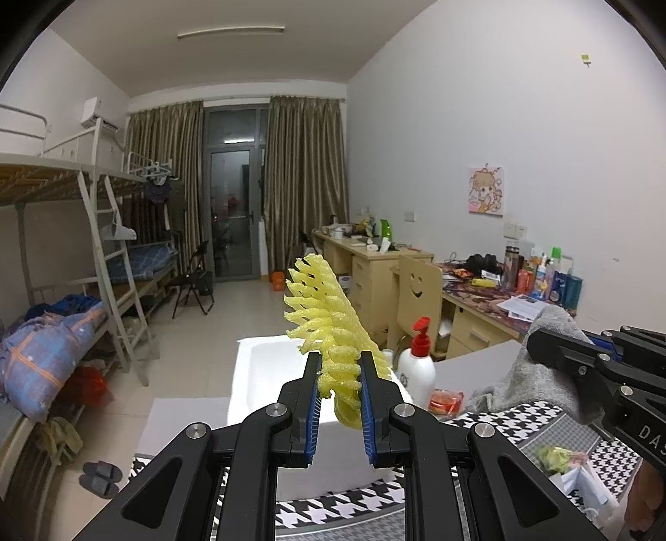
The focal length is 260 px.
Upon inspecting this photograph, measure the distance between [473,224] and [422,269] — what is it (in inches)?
27.53

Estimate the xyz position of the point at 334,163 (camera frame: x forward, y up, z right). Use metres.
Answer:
(3.650, 1.572, 0.016)

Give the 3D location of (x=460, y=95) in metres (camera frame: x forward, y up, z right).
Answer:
(1.431, 1.289, 0.901)

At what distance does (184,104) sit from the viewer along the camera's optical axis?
9.133 ft

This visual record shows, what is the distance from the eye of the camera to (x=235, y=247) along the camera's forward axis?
145.68 inches

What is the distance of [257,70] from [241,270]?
2997mm

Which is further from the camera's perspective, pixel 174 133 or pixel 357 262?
pixel 174 133

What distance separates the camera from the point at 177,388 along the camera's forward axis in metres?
1.409

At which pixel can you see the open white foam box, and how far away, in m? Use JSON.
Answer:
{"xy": [268, 378], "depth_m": 0.346}

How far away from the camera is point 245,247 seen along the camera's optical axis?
3.740 m

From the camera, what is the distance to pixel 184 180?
3057 mm

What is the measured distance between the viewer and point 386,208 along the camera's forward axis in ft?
8.936

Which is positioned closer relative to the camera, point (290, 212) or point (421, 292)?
point (421, 292)

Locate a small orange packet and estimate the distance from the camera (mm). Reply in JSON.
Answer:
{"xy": [445, 399], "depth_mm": 398}

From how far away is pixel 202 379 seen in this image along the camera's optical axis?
1543 millimetres

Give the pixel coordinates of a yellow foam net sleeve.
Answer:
(332, 335)

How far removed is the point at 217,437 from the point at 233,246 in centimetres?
391.4

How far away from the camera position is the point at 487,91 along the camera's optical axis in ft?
3.935

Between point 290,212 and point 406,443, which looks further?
point 290,212

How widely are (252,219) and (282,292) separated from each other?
1217mm
